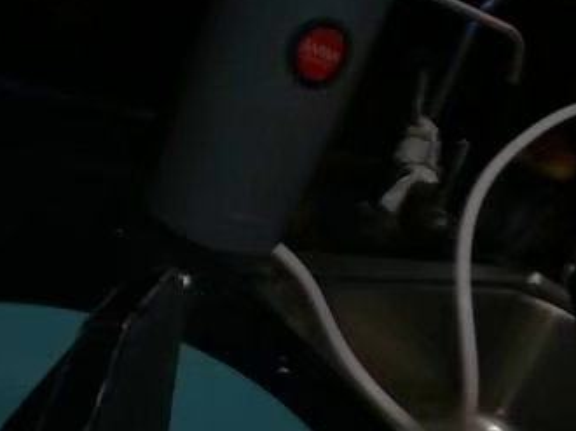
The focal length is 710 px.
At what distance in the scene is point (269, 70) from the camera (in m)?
0.473

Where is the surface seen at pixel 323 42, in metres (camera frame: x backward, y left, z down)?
(-0.469, -0.024, -0.116)

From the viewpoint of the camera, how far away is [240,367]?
0.377 metres

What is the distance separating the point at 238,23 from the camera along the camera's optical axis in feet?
1.548

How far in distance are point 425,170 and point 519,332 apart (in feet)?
0.775

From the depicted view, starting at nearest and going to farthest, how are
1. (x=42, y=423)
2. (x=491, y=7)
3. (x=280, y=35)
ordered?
(x=42, y=423) < (x=280, y=35) < (x=491, y=7)

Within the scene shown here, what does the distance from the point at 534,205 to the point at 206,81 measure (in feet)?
1.634

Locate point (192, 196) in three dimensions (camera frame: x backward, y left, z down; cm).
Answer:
(-50.4, 6.6, -1.4)

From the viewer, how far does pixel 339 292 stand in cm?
61.0

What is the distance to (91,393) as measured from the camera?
7.7 centimetres

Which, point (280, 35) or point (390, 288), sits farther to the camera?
point (390, 288)

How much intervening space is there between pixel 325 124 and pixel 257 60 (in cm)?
7.0

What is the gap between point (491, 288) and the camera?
2.466 ft

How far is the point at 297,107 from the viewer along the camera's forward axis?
19.12 inches

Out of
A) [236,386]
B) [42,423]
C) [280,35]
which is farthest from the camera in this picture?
[280,35]

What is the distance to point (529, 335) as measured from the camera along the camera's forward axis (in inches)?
30.98

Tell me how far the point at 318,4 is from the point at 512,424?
0.559 meters

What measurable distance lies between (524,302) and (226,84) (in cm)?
46.8

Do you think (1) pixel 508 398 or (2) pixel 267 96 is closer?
(2) pixel 267 96

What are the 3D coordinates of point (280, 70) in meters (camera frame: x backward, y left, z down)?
(-0.472, 0.005, -0.097)

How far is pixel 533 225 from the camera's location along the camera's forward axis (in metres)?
0.846

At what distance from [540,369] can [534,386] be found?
0.068 feet

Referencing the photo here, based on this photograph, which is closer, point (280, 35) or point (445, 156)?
point (280, 35)
